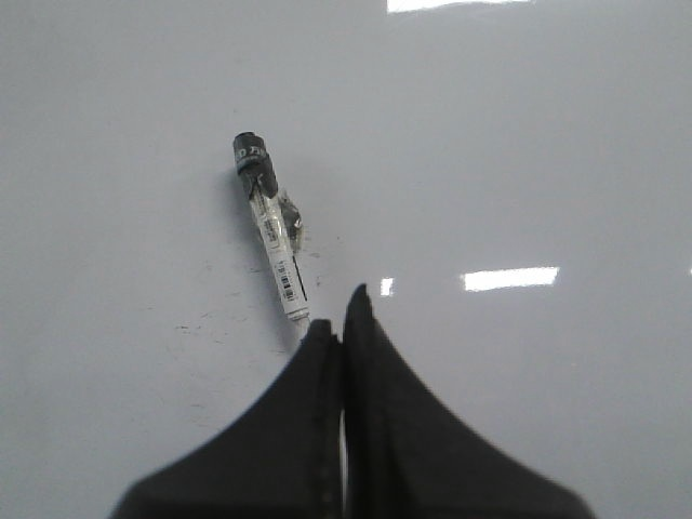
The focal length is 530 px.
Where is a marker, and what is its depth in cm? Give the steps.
Position in the image: (276, 243)
Edges: (247, 132), (309, 314)
Apparent size = sqrt((309 - 247)**2 + (314 - 132)**2) = 192 px
Real size ~ 11.7 cm
Distance = focal length * real size / apparent size = 530 * 11.7 / 192 = 32.3 cm
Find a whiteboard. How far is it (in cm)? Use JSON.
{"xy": [541, 162], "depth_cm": 34.4}
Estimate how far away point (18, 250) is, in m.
0.329
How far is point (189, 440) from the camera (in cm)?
31.9
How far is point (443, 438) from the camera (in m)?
0.073
